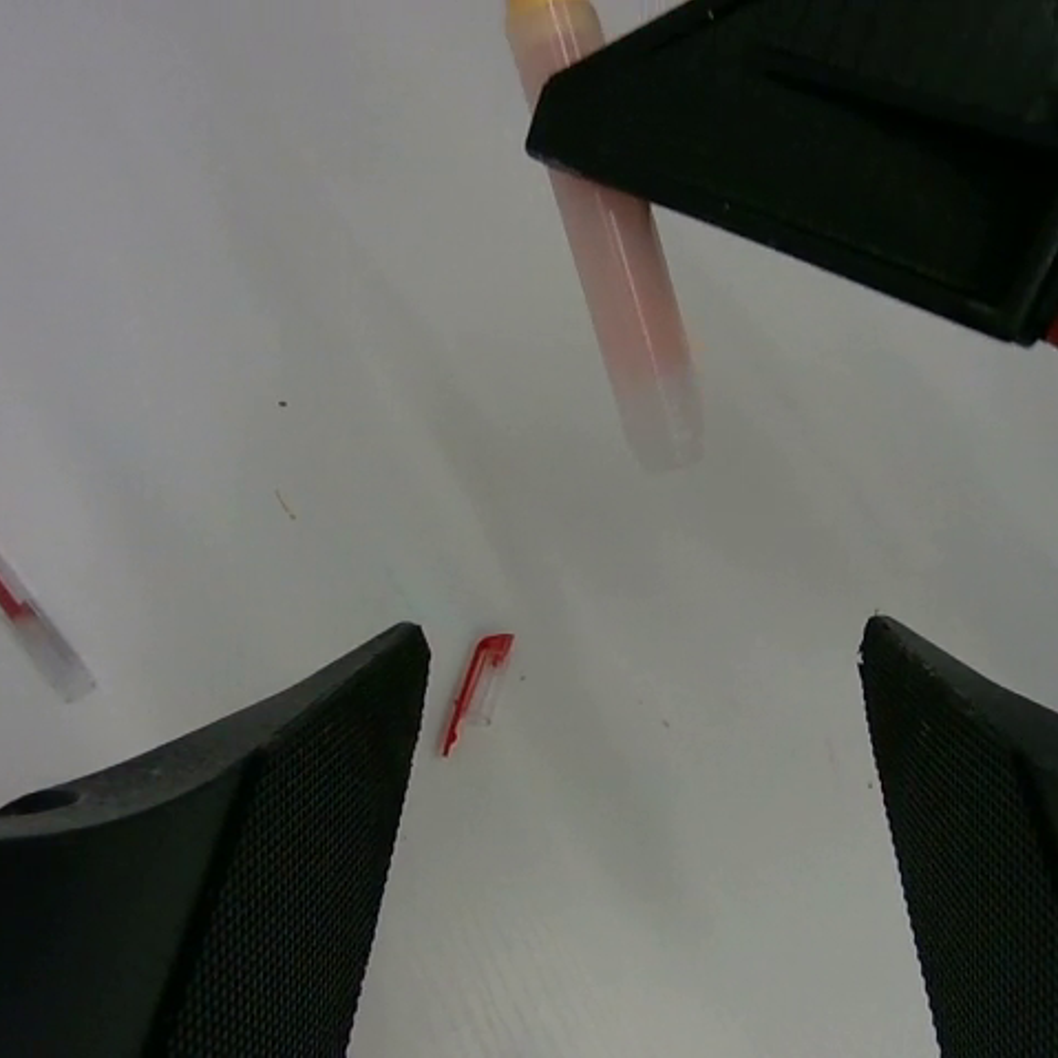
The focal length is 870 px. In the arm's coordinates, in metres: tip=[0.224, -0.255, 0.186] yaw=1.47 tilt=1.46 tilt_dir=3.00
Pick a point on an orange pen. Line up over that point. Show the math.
Orange pen: pixel (606, 255)
Spot straight below the gripper: (429, 853)
Offset right in the image: about -0.020 m, ignoring height (the point only appears right of the landing spot because of the viewpoint)
Offset up in the image: about 0.051 m
Image right, in the arm's axes = (cos(yaw), sin(yaw)) = (cos(1.47), sin(1.47)) = (0.101, 0.995)
Image up, in the arm's axes = (-sin(yaw), cos(yaw)) = (-0.995, 0.101)
Move = offset right * image right + offset up * image up = -0.020 * (0.101, 0.995) + 0.051 * (-0.995, 0.101) = (-0.053, -0.015) m
New position = tip + move = (0.224, -0.255) + (-0.053, -0.015) = (0.171, -0.270) m
Distance to move = sqrt((-0.053)^2 + (-0.015)^2) = 0.055 m
Lined up to begin with (within 0.02 m)? 0.055 >= 0.02, so no
